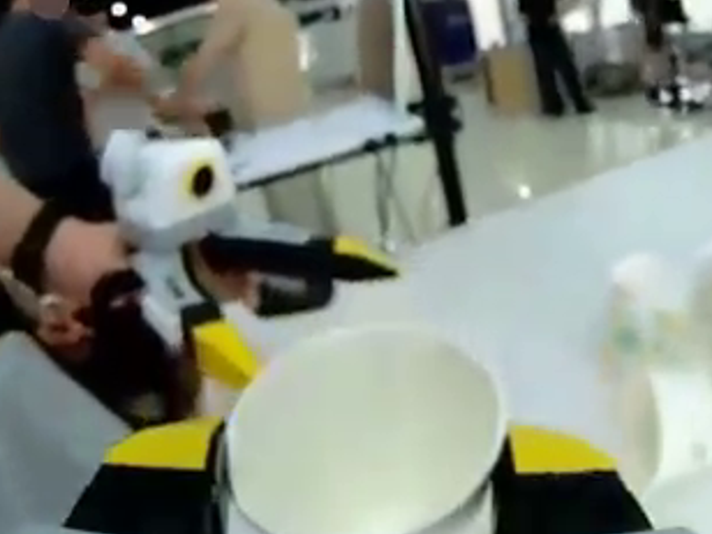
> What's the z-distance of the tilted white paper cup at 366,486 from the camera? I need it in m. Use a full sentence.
The tilted white paper cup at 366,486 appears at a camera distance of 0.103 m.
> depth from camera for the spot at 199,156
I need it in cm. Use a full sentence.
The spot at 199,156 has a depth from the camera of 35.9 cm.
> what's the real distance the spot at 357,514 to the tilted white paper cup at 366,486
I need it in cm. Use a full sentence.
The Euclidean distance from the spot at 357,514 to the tilted white paper cup at 366,486 measures 0.8 cm.
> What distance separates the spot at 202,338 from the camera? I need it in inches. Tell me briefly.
The spot at 202,338 sits 11.9 in from the camera.
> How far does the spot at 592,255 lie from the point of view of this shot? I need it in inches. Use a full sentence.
From the viewpoint of this photo, the spot at 592,255 is 19.7 in away.
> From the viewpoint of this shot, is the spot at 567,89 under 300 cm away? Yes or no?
no
